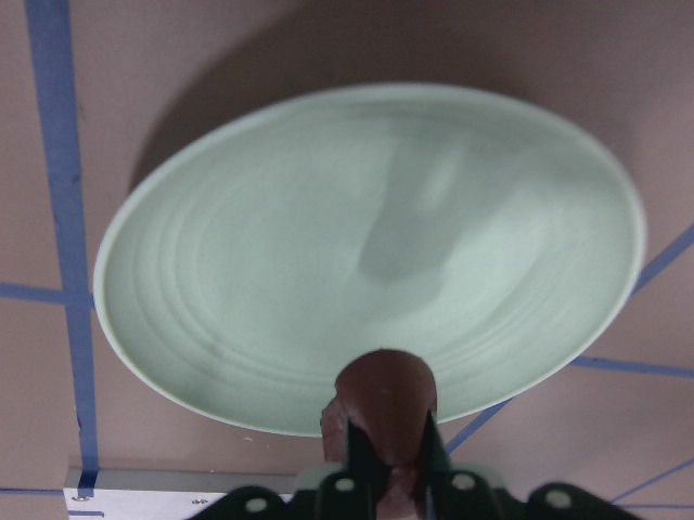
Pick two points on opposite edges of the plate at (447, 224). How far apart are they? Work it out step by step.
Physical size ≈ 17.9 cm
Edges: (95, 289), (643, 225)
Size in pixels = √((643 − 95)² + (289 − 225)²) = 552 px
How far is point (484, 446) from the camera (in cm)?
36.7
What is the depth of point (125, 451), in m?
0.321
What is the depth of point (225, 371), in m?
0.235
